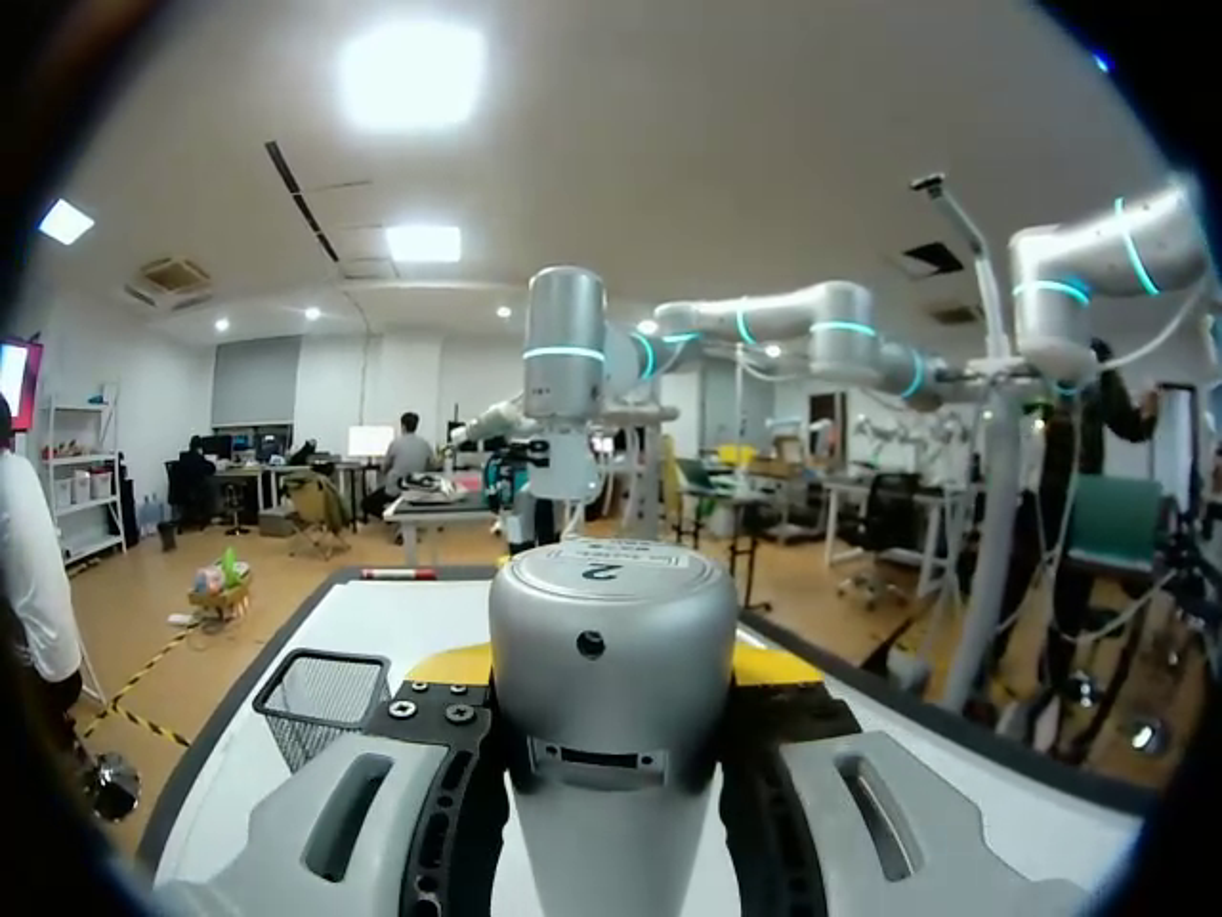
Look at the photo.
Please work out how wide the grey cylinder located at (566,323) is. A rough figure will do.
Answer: About 91mm.
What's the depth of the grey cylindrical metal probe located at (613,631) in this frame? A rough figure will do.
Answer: About 63mm.
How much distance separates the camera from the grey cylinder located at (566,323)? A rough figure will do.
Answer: About 444mm.
